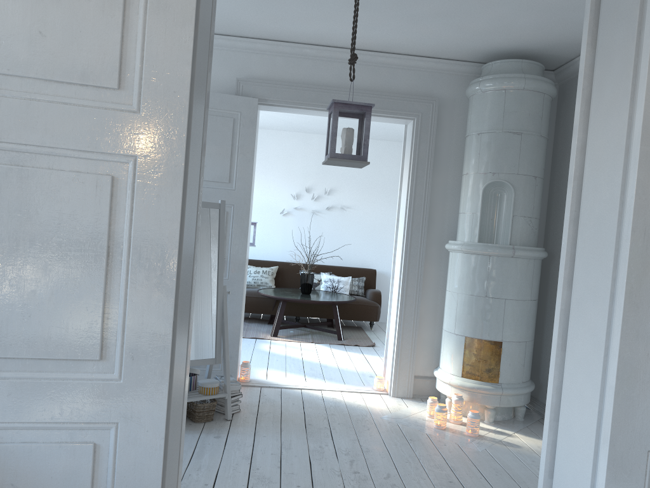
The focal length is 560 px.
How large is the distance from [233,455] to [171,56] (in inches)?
96.0

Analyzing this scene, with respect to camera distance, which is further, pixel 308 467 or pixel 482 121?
pixel 482 121

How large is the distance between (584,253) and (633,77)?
0.56m

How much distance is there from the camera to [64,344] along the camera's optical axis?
1478 millimetres

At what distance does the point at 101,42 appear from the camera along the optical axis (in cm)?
146

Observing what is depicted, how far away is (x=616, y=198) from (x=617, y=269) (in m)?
0.22

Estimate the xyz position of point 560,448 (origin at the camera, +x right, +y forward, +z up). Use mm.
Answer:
(805, 1926, -665)

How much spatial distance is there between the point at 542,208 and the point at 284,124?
14.1 ft

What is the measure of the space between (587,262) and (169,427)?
4.63 feet

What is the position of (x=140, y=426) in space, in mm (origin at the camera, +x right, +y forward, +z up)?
(-503, 1535, -468)

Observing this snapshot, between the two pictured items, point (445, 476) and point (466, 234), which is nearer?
point (445, 476)

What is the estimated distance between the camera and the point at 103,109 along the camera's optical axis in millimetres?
1468

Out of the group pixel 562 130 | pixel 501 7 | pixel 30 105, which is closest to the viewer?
pixel 30 105

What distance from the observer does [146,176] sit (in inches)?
59.1

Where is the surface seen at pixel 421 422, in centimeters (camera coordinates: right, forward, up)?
(71, 411, -123)

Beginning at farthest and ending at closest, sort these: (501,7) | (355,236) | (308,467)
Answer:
(355,236)
(501,7)
(308,467)

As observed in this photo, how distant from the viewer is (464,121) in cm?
472

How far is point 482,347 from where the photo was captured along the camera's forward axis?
420 centimetres

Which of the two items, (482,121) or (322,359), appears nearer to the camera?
(482,121)

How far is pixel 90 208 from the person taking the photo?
4.84ft

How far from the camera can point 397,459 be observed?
3.39m

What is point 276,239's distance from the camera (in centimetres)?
861

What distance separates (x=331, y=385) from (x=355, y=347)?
1799 mm
